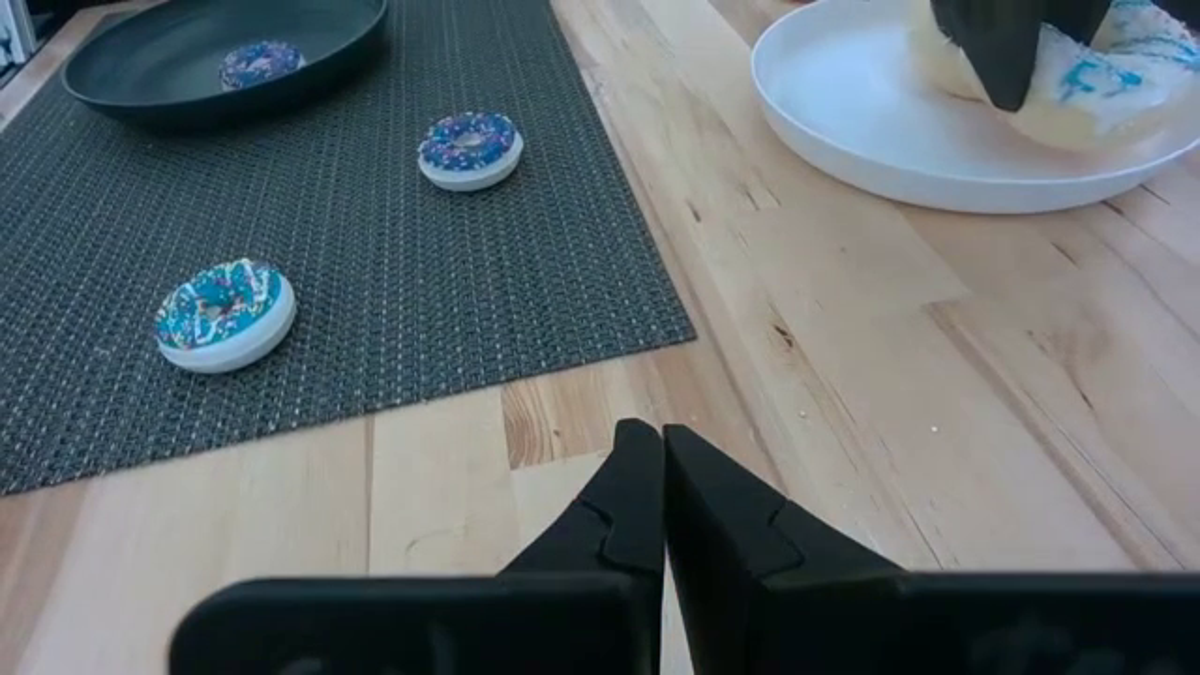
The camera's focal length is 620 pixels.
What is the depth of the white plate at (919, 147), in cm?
27.3
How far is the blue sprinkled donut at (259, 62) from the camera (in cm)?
34.9
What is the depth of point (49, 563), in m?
0.18
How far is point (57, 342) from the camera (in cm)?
24.3
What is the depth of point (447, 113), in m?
0.34
